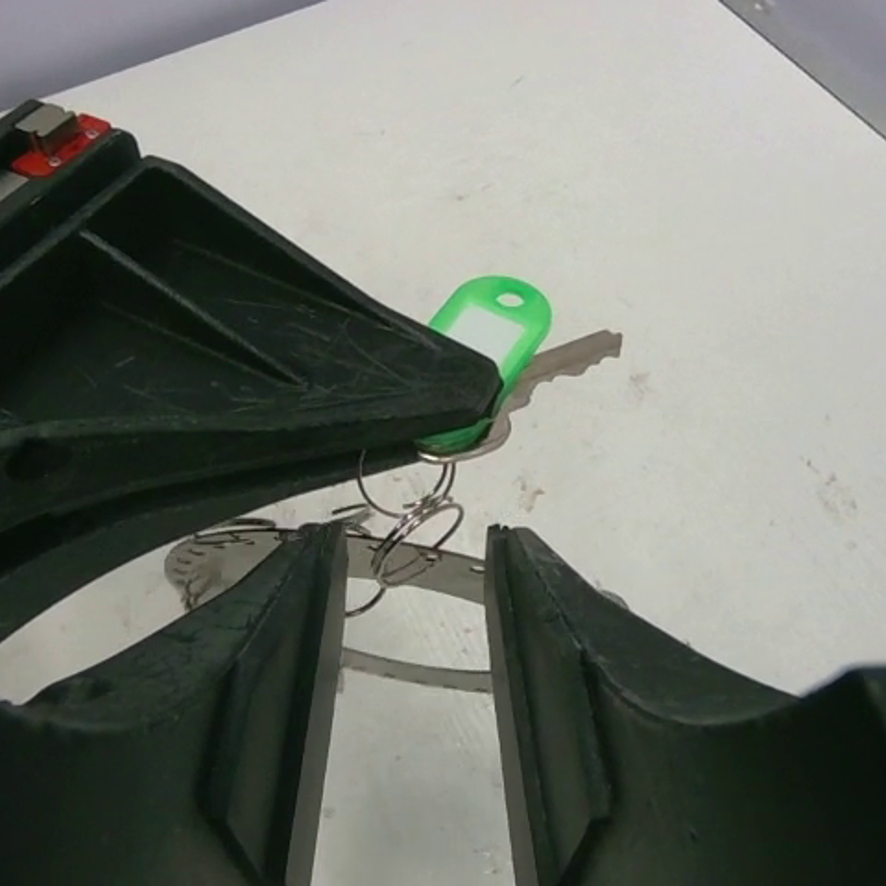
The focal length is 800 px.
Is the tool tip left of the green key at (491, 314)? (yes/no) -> Yes.
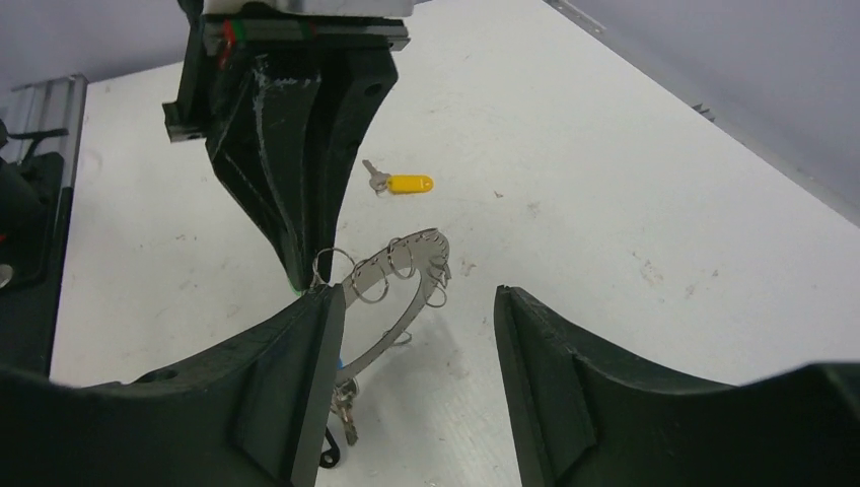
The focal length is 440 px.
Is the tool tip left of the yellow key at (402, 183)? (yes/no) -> No.
